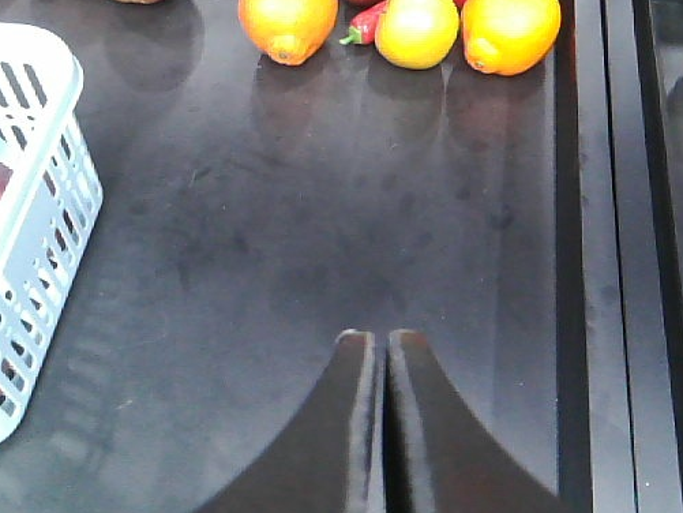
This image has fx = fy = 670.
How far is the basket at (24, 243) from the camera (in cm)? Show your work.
Physical size ≈ 26.5 cm
Edges: (24, 25), (24, 415)
Size in the image = 415 - 25 = 390 px
Distance = focal length × physical size / size in the image = 670 × 26.5 / 390 = 45.5 cm
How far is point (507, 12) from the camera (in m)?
0.616
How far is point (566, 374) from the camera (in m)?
0.474
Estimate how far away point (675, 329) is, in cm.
49.8
